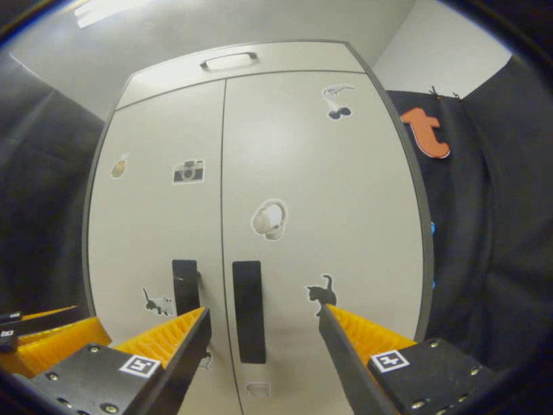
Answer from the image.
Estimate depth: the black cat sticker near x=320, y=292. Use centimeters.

Approximately 22.3cm.

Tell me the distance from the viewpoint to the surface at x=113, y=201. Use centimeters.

Approximately 27.5cm.

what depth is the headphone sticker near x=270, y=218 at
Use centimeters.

About 24.9cm.

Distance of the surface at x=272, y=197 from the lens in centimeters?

It's 25.5cm away.

